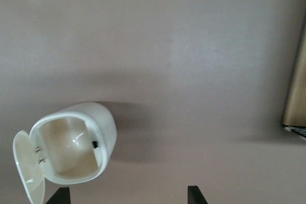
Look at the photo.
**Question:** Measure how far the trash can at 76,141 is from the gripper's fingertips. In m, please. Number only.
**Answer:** 0.300

